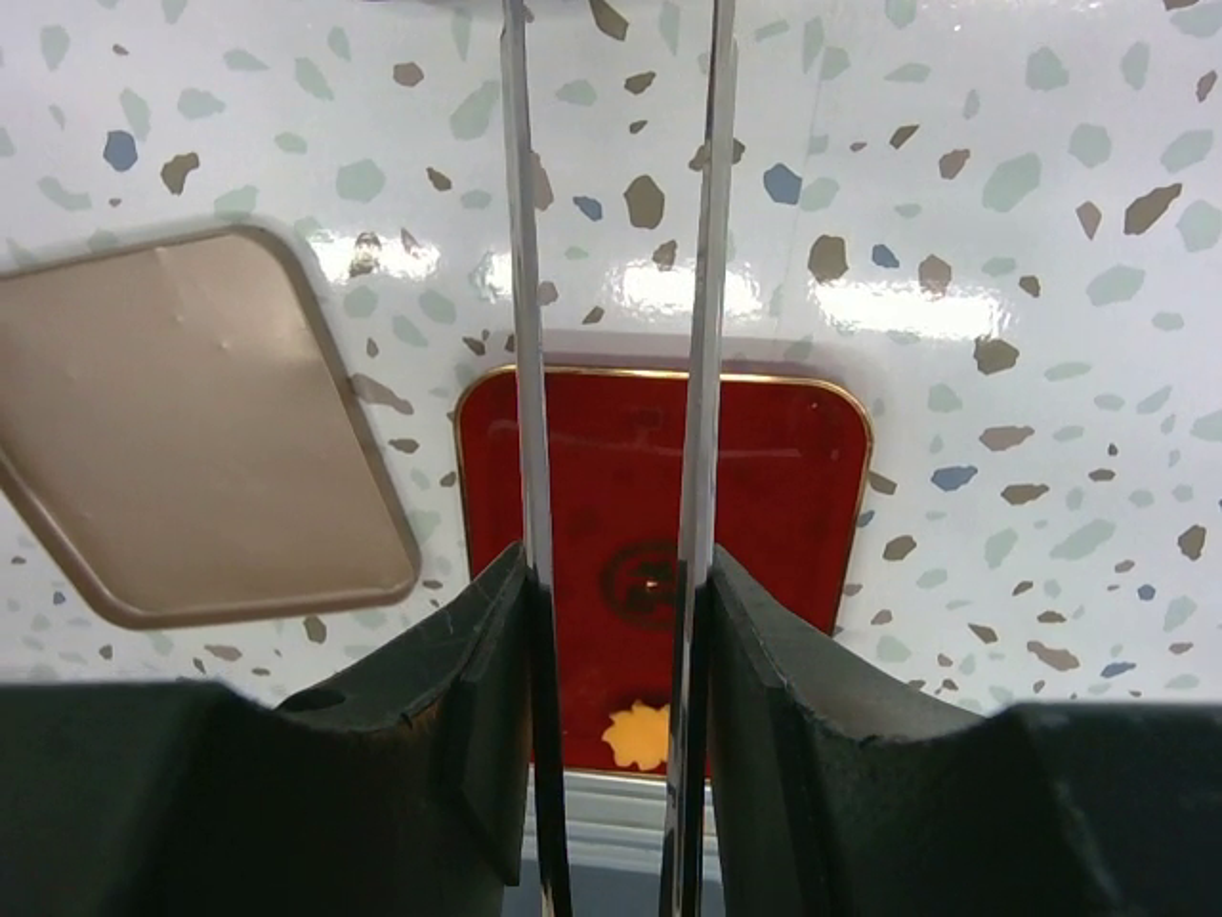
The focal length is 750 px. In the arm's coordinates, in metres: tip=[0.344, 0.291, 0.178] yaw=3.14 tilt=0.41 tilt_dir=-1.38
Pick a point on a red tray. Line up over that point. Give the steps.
Red tray: at (795, 434)
Going straight down, the gripper lands at: (659, 324)
Error right in the picture ≈ 0.057 m
Error up in the picture ≈ -0.046 m
Picture right, in the arm's axes = (cos(yaw), sin(yaw)) = (cos(3.14), sin(3.14)) = (-1.000, 0.002)
Picture up, in the arm's axes = (-sin(yaw), cos(yaw)) = (-0.002, -1.000)
Move = error right * picture right + error up * picture up = 0.057 * (-1.000, 0.002) + (-0.046) * (-0.002, -1.000) = (-0.057, 0.046) m
Target = tip + move = (0.344, 0.291) + (-0.057, 0.046) = (0.287, 0.337) m
Distance to move = sqrt((-0.057)^2 + 0.046^2) = 0.073 m
Already lined up (within 0.02 m)? 0.073 >= 0.02, so no
